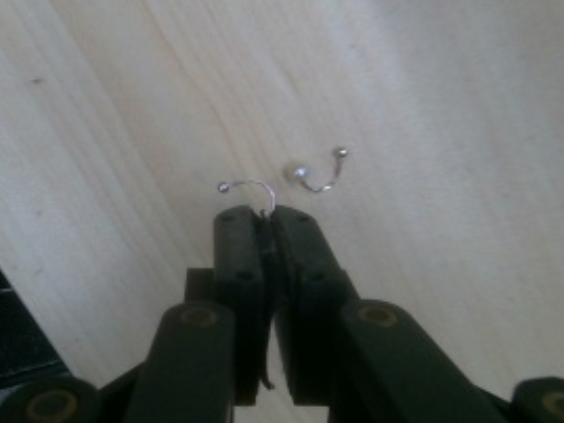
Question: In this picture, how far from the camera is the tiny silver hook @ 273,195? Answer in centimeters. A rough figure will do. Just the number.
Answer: 12

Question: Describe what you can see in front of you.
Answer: My dark gripper is reaching in from the bottom of the view over a pale wooden surface. There are two small curved metal pieces with ball ends, one at the tips of my fingers and the other lying nearby. Something dark is visible past the edge of the surface at the lower left.

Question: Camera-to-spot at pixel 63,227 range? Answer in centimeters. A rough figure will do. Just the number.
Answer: 12

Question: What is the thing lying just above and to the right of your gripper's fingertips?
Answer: It is a small curved piece of silvery metal with a ball at each end, like a piece of jewelry.

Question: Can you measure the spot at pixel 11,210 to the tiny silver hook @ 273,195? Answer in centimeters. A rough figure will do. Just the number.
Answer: 7

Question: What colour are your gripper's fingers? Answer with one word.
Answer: Black

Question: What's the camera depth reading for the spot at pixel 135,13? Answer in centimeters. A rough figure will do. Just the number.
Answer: 11

